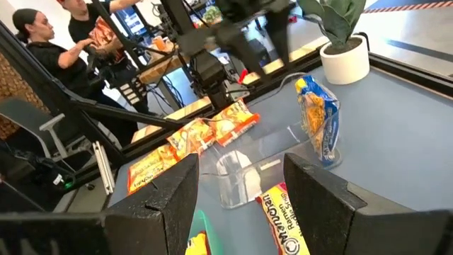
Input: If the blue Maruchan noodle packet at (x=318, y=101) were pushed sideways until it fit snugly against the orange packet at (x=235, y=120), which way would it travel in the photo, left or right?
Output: Left
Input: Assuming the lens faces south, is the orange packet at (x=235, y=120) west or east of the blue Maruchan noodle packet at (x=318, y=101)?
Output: East
